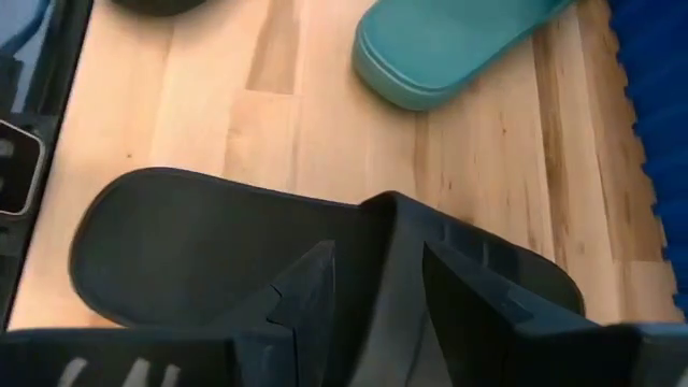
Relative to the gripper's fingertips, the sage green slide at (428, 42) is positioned 39 millimetres right, 69 millimetres up and 146 millimetres forward.
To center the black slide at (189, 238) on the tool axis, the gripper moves 95 millimetres left and 30 millimetres down.
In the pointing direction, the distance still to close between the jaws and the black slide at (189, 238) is 68 millimetres.
